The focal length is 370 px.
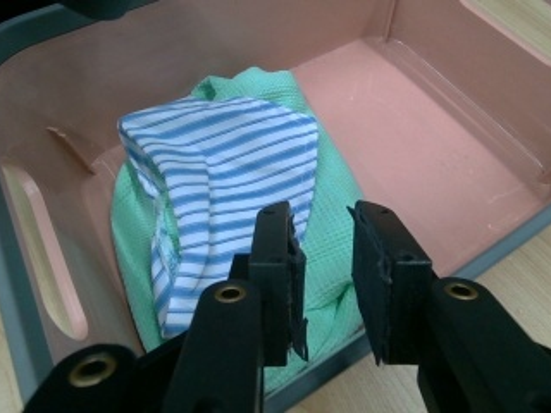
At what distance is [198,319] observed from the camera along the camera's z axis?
0.208 feet

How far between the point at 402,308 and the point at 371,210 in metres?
0.03

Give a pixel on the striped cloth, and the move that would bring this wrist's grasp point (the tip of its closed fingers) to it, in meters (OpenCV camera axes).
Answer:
[219, 172], offset (-0.043, -0.026, 0.087)

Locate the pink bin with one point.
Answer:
[443, 129]

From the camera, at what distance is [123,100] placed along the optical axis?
22.1cm

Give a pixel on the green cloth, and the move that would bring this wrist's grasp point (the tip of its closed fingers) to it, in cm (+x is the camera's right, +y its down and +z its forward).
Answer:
(331, 214), offset (1.4, -0.5, 6.7)

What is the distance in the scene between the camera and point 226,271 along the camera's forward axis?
6.71 inches

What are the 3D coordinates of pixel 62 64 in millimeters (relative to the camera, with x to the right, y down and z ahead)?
(-106, -71, 189)

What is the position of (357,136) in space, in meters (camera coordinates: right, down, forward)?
(0.052, -0.044, 0.235)

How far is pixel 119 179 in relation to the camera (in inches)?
8.33

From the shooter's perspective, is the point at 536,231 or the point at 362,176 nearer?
the point at 536,231

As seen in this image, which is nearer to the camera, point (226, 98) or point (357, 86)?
point (226, 98)

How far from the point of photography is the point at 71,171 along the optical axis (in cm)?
21.7

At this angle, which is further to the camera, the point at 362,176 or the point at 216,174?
the point at 362,176

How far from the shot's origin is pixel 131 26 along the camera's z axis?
7.59 inches

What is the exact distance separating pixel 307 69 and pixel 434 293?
0.23 m

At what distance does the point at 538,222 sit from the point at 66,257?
0.17m

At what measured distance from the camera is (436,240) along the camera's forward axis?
0.655 feet

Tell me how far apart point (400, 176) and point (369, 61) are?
9.8 cm

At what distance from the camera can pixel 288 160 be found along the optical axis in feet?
0.63
